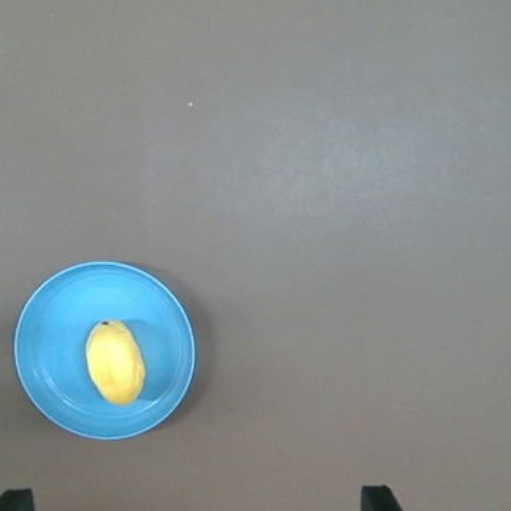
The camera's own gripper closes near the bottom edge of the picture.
* **the potato along-axis distance ahead of gripper:** 39.1 centimeters
* **side shift to align with the potato:** Left: 10.5 centimeters
